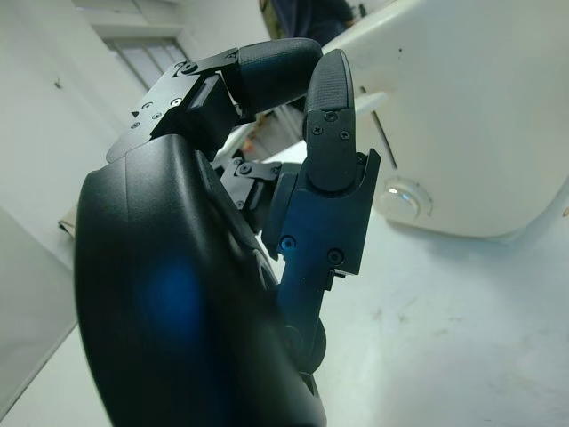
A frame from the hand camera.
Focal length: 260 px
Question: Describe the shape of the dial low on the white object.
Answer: The dial is round.

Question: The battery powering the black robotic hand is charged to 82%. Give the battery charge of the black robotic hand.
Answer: The black robotic hand's battery is charged to 82%.

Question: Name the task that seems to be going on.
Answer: Operating a white appliance

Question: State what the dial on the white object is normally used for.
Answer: It is normally turned to adjust a setting.

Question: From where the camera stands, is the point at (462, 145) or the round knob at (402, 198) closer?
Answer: the point at (462, 145)

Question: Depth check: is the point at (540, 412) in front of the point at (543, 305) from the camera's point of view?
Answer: yep

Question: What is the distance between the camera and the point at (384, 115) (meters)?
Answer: 0.166 meters

